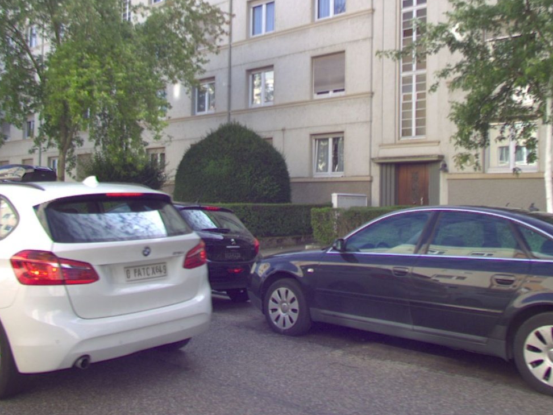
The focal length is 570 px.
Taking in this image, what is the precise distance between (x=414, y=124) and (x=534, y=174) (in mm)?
6483

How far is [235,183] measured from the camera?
17053mm

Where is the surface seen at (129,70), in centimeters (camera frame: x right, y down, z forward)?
(-432, -394, 1643)

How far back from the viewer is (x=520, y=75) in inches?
361

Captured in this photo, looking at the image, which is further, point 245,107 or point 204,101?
point 204,101

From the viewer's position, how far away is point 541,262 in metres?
4.52

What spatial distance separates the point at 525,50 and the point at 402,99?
35.3 feet

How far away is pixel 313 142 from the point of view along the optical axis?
74.0ft

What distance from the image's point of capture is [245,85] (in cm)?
2473

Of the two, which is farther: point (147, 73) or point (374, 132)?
point (374, 132)

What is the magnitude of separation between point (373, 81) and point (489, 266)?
1676cm

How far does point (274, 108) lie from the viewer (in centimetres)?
2357

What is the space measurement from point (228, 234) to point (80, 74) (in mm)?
13099

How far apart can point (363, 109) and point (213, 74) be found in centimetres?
836

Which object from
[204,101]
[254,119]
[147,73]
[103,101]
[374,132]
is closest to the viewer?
[103,101]

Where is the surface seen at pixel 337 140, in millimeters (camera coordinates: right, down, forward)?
(2361, -2545, 22029)

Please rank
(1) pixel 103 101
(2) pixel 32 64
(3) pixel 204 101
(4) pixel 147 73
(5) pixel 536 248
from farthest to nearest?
(3) pixel 204 101, (2) pixel 32 64, (4) pixel 147 73, (1) pixel 103 101, (5) pixel 536 248

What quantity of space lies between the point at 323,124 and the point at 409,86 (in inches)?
142

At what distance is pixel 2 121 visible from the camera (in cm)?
1861

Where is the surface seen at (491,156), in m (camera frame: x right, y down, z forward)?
(6.86, -1.61, 18.29)

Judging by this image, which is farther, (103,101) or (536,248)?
(103,101)

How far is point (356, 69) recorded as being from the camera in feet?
68.7

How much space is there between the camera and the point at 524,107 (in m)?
9.99
